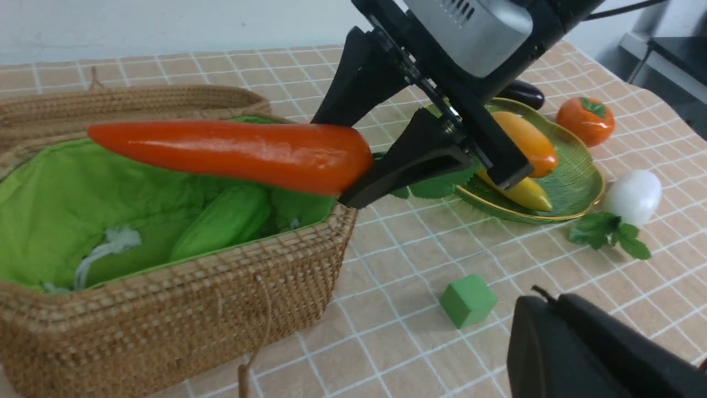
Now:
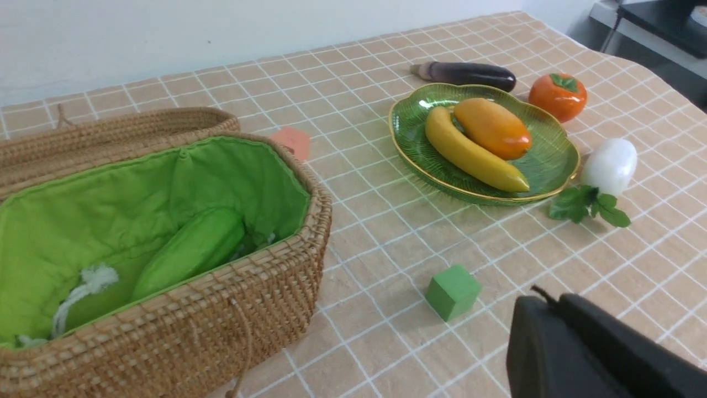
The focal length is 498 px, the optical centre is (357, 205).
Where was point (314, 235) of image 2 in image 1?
[340, 225]
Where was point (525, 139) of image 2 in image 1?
[551, 159]
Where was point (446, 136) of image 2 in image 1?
hidden
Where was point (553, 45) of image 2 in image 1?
[581, 72]
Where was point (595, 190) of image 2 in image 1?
[617, 219]
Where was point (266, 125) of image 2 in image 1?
[294, 113]
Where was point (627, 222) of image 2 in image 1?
[647, 255]
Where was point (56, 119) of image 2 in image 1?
[89, 80]
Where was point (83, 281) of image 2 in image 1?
[106, 239]
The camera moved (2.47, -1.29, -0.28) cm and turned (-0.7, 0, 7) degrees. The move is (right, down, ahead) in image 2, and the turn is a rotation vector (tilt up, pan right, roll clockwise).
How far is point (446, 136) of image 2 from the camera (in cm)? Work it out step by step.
In image 1: hidden, so can't triangulate
Estimated depth ≈ 64.9 cm
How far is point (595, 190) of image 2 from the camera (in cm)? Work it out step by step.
In image 1: (617, 219)
Lens distortion: small
Without the rotation = (617, 219) rotated by (0.7, 0, -7) degrees = (616, 181)
Disparity in x = 616 - 595 = 21 px
Pixels from centre = 616 - 357 = 259 px
Depth = (focal length * move right - pixels from centre * move ahead) / disparity = (498 * 2.47 - 259 * (-0.28)) / 21 = (1230.06 - (-72.52)) / 21 = 1302.58 / 21 = 62.0 cm
